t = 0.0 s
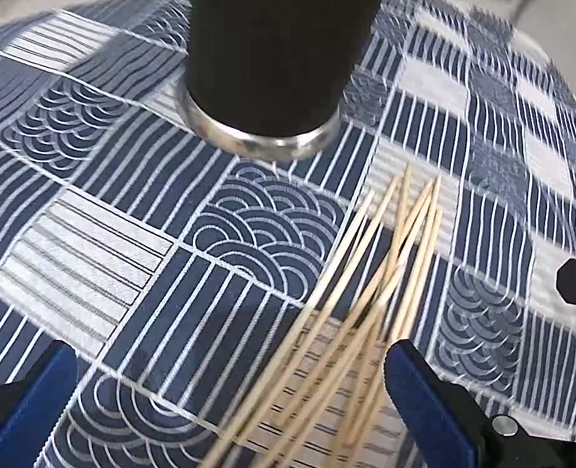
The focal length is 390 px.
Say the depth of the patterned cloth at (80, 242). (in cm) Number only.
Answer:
18
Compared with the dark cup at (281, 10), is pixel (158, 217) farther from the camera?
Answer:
yep
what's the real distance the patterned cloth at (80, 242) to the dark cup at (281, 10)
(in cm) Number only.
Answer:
15
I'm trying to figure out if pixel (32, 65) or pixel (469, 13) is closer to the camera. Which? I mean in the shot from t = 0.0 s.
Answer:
pixel (32, 65)
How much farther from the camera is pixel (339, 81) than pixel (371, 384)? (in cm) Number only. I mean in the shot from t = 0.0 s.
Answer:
3
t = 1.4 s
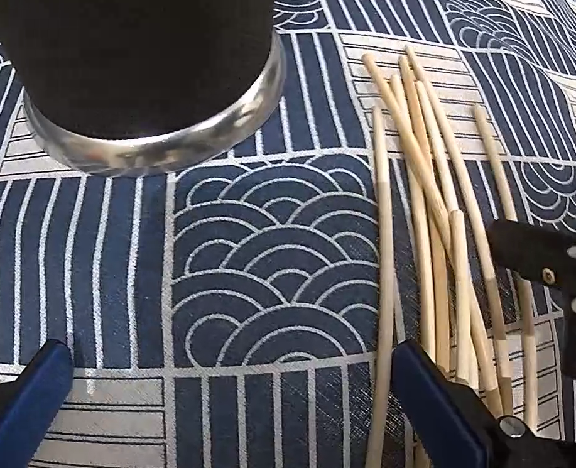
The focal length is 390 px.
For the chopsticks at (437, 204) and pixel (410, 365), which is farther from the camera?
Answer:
chopsticks at (437, 204)
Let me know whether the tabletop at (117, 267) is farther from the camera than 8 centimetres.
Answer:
yep
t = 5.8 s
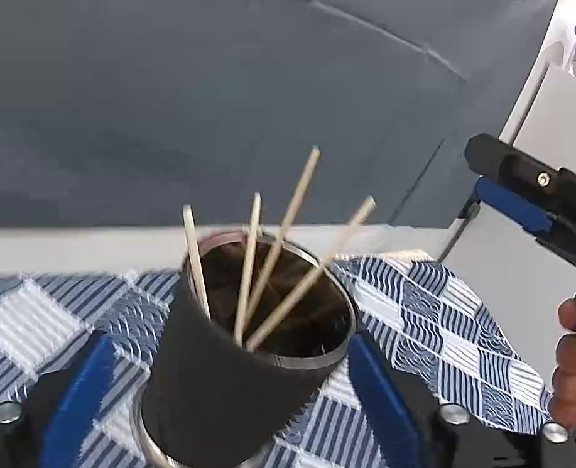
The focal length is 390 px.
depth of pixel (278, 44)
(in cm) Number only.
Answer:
37
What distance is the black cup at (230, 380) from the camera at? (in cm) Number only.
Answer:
18
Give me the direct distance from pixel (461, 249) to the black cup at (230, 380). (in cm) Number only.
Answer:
88
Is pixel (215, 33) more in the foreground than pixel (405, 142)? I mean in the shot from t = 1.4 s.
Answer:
yep
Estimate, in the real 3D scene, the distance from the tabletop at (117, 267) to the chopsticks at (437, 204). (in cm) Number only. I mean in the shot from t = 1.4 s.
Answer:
12
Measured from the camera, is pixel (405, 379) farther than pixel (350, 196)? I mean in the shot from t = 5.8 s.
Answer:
nope
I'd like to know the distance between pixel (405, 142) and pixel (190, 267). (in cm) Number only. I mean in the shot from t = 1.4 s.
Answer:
10
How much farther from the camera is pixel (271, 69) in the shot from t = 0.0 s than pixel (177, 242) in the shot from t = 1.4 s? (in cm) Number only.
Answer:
6
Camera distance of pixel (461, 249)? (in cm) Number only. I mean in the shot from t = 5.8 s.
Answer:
92
